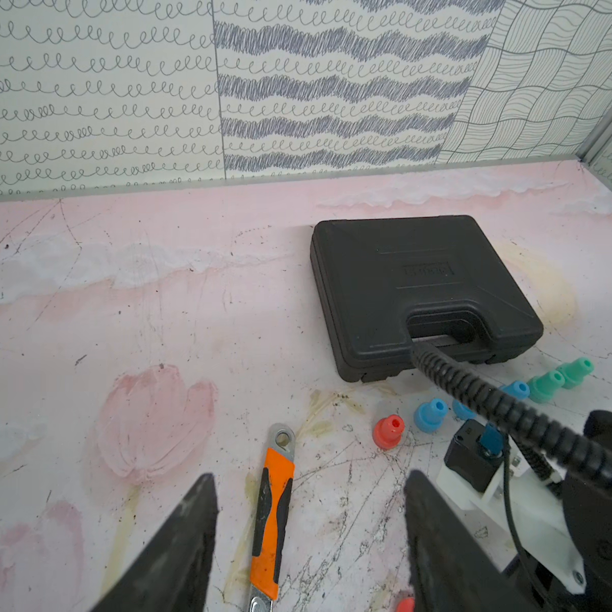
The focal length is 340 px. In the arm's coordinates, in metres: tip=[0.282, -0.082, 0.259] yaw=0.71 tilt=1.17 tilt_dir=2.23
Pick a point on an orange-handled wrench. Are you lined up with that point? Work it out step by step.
Orange-handled wrench: pixel (273, 518)
Where the gripper would land if it went straight down: (279, 564)
Offset right in the picture ~ -0.007 m
Offset up in the picture ~ 0.029 m
Picture right, in the arm's axes = (cos(yaw), sin(yaw)) = (cos(0.71), sin(0.71)) = (0.758, 0.652)
Picture up, in the arm's axes = (-sin(yaw), cos(yaw)) = (-0.652, 0.758)
Move = offset right * picture right + offset up * picture up = -0.007 * (0.758, 0.652) + 0.029 * (-0.652, 0.758) = (-0.024, 0.017) m
Target = tip + move = (0.282, -0.082) + (-0.024, 0.017) = (0.258, -0.065) m
Length of the move = sqrt((-0.024)**2 + 0.017**2) = 0.029 m
Lined up (within 0.02 m)? 0.029 >= 0.02, so no
